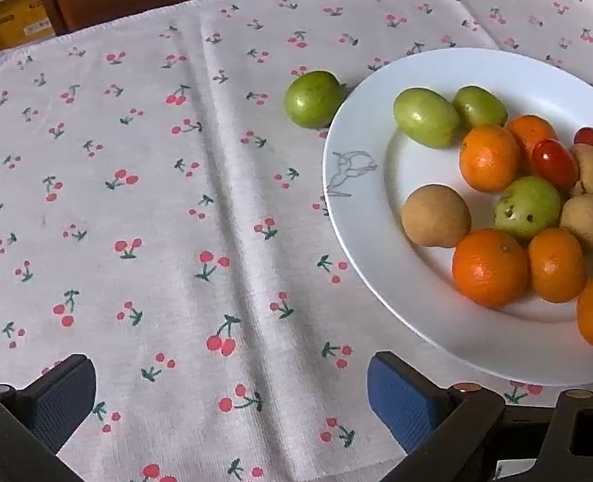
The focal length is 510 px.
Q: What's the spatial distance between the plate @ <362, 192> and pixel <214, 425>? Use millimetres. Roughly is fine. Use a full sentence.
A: The Euclidean distance from the plate @ <362, 192> to pixel <214, 425> measures 121 millimeters.
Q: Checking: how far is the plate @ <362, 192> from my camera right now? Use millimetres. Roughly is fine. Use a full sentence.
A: The z-distance from the camera to the plate @ <362, 192> is 235 millimeters.
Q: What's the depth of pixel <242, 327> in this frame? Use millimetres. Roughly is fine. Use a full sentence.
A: The z-distance from the camera to pixel <242, 327> is 213 millimeters.
